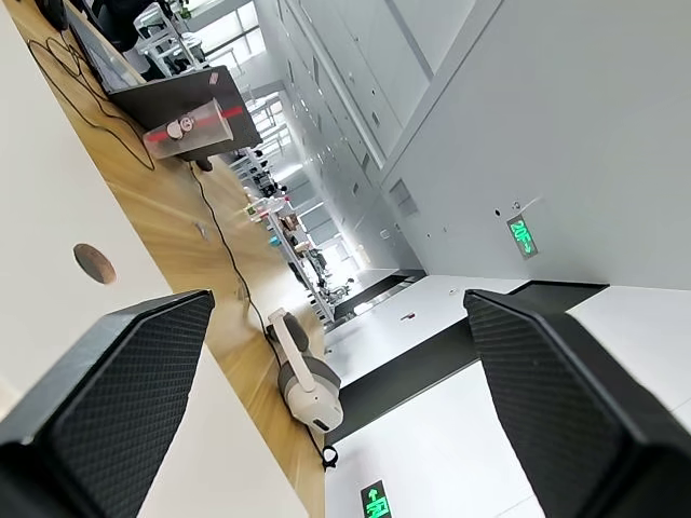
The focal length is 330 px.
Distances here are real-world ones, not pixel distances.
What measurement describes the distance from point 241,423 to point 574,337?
45.4 centimetres

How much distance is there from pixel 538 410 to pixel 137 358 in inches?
3.35

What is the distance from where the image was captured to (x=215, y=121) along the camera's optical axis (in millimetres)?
722

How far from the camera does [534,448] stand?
0.071 m

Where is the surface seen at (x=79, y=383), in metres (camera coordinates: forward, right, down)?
(0.056, -0.045, 0.018)

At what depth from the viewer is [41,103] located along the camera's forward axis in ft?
1.298

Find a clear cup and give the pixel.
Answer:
(200,127)

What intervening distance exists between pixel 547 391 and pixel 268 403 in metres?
0.570

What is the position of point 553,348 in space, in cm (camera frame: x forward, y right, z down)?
(6.4, 4.1, 1.3)

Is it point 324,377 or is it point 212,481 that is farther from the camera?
point 324,377

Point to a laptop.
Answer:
[178, 93]

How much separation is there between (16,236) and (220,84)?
21.85 inches

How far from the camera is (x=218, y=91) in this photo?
693 mm

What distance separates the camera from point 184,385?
0.089 m

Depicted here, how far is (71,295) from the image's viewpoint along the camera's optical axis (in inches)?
11.23

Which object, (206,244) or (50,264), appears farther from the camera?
(206,244)

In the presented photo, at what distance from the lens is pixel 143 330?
7.1 centimetres

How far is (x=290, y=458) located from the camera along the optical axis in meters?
0.539

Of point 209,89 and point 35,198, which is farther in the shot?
point 209,89
